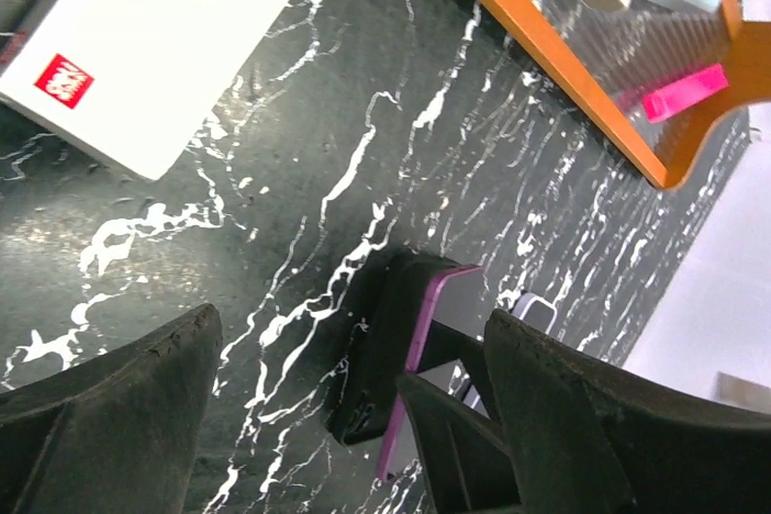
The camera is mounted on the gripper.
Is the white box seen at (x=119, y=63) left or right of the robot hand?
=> Left
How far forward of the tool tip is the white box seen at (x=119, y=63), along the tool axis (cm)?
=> ~6 cm
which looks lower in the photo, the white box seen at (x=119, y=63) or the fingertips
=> The fingertips
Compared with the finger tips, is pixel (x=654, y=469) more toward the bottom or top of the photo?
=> Bottom
